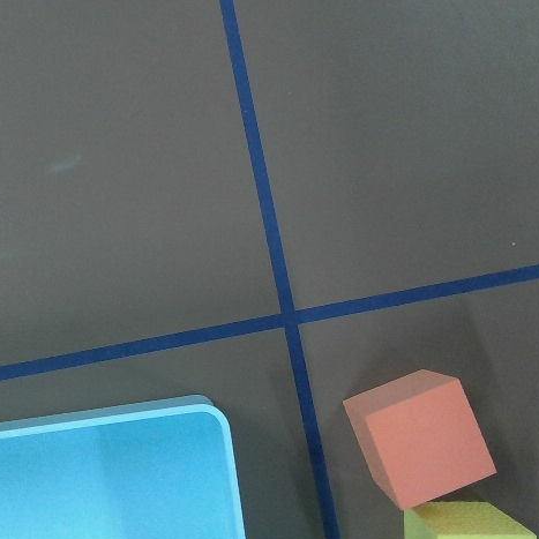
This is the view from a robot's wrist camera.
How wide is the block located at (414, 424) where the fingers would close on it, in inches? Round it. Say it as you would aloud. Three inches
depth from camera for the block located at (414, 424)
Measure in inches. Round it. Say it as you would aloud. Thirteen inches
